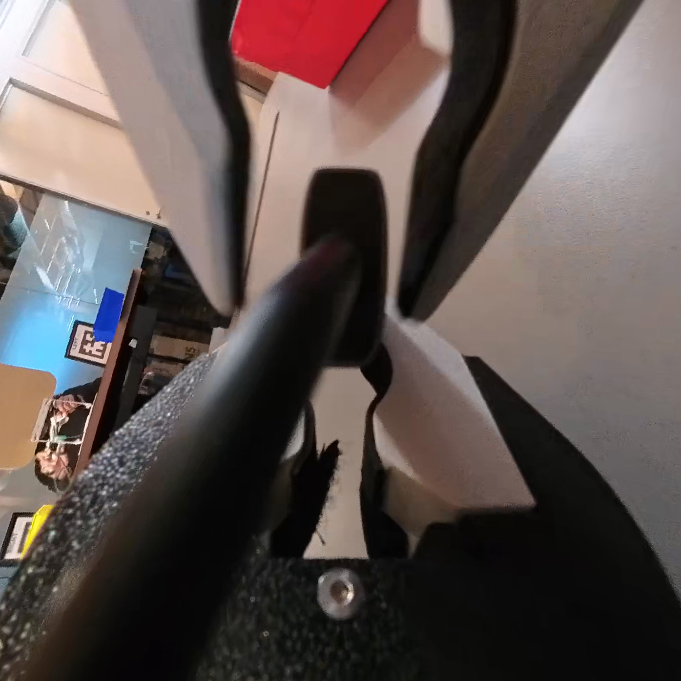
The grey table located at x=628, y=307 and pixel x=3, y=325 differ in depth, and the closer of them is the grey table located at x=628, y=307.
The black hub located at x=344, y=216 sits 7.8 cm from the camera.
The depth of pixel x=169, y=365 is 382.6 cm.
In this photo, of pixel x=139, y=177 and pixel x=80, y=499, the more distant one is pixel x=139, y=177.
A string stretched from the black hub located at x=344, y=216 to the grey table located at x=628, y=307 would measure 8.1 cm.
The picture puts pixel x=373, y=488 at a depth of 7.9 cm.
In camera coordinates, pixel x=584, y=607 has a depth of 5.4 cm.
